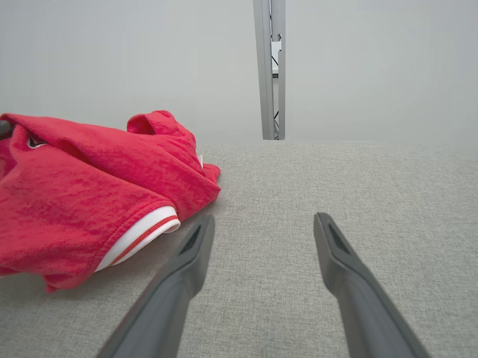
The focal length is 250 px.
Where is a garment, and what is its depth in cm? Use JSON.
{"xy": [76, 199], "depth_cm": 15.2}
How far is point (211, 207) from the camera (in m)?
0.255
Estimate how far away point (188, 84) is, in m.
0.663
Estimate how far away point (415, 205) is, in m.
0.248
